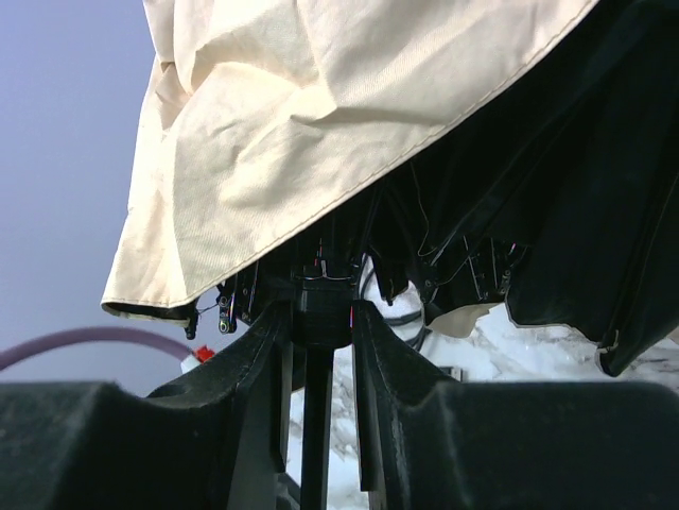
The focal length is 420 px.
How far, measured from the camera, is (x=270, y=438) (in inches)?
3.58

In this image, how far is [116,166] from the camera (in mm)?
593

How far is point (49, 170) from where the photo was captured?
546mm

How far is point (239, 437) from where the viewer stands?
0.212 ft

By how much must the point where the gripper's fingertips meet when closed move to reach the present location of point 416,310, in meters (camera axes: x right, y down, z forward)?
(0.099, 0.048, 0.377)

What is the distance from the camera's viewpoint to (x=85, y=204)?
0.574 m

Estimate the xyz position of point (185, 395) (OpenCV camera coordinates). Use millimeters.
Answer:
(-26, 23, 69)

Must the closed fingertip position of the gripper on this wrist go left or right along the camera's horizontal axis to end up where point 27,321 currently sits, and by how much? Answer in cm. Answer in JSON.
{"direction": "left", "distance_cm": 41.1}

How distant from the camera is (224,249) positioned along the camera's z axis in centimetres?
11.3

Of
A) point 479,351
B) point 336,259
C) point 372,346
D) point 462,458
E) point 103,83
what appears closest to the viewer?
point 462,458

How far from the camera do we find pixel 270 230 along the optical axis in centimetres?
11.1

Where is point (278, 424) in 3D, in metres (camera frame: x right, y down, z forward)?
(-0.016, 0.041, 0.102)

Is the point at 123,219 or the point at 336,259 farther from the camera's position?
the point at 123,219

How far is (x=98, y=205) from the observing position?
0.583 m

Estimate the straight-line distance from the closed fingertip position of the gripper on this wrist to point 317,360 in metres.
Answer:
0.020

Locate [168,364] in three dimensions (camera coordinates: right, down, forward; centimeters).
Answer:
(-27.8, 17.1, 66.1)

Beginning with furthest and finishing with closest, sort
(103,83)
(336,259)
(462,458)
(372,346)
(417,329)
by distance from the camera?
(103,83), (417,329), (336,259), (372,346), (462,458)

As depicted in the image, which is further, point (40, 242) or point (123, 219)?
point (123, 219)

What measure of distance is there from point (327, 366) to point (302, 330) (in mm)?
14

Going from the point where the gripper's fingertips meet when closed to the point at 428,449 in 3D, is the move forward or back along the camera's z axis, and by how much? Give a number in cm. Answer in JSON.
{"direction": "back", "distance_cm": 10.9}

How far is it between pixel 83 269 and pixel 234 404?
620 mm

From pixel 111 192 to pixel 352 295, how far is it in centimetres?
57.1

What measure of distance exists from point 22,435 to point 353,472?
561 mm

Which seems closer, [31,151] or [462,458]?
[462,458]

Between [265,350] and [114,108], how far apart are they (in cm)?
62.1

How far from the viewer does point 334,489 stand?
0.543 m

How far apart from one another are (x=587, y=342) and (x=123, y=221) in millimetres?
602
